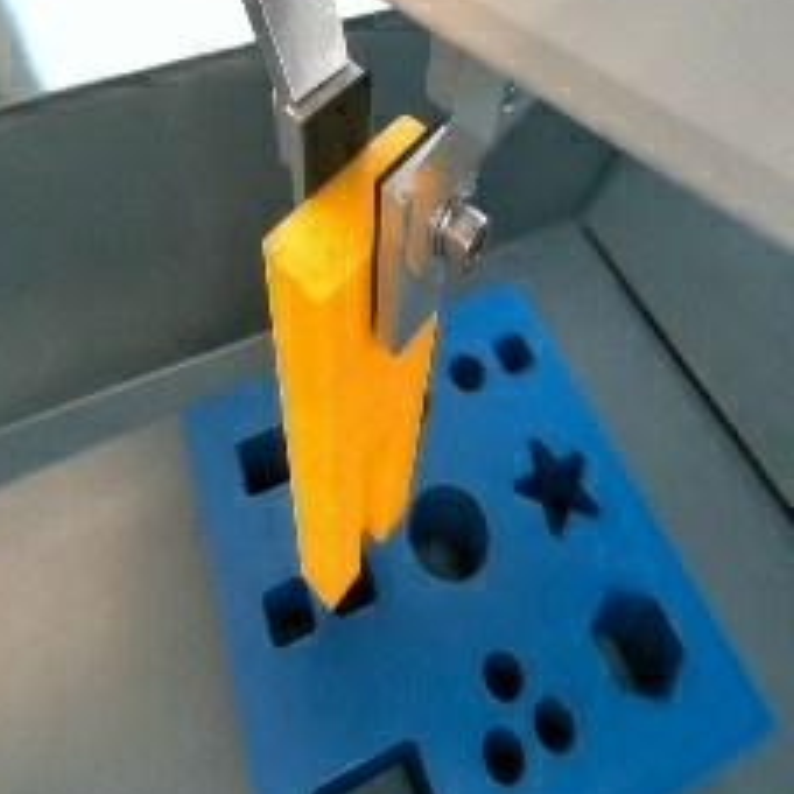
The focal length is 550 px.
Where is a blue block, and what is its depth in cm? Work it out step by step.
Location: (529, 655)
Endpoints: (236, 686), (656, 521)
Size in the image = √((656 - 236)² + (686 - 521)²) = 451 px
Actual size ≈ 22.6 cm
Distance = focal length · actual size / size in the image = 550 · 22.6 / 451 = 27.6 cm
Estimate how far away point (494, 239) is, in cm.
45.0
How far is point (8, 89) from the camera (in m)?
0.33
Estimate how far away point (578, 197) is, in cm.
45.7
